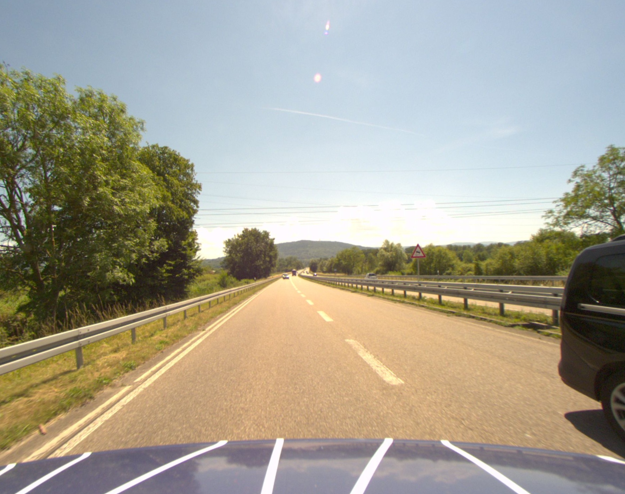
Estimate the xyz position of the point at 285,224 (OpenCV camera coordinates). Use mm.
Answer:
(-4326, -3097, 46786)

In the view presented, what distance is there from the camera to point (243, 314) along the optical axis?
527 inches

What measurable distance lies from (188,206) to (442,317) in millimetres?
15633

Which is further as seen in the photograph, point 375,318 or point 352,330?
point 375,318

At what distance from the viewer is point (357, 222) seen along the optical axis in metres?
50.7

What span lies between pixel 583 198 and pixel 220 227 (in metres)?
38.5

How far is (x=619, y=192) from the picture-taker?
111 ft

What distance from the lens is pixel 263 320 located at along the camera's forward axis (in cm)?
1158

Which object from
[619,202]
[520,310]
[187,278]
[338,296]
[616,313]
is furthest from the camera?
[619,202]

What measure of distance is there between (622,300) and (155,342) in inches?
324

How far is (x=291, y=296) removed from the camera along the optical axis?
23.9 metres

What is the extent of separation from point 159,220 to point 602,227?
126 ft

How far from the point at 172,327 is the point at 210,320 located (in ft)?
5.97

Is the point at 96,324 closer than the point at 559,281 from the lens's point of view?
No

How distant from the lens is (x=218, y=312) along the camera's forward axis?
13.6 metres

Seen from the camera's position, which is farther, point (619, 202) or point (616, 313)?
point (619, 202)

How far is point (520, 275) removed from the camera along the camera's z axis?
4.27 m

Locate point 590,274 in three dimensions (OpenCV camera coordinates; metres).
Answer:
(2.71, 0.29, 3.48)

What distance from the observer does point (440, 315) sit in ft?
39.9

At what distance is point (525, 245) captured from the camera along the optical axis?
40.6m

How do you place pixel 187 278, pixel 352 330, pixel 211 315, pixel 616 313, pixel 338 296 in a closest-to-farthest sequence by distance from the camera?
pixel 616 313 → pixel 352 330 → pixel 211 315 → pixel 187 278 → pixel 338 296

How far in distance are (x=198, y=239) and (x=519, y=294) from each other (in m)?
20.9

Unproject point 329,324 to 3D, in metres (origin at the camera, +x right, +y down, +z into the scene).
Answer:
(0.49, 2.54, 10.34)
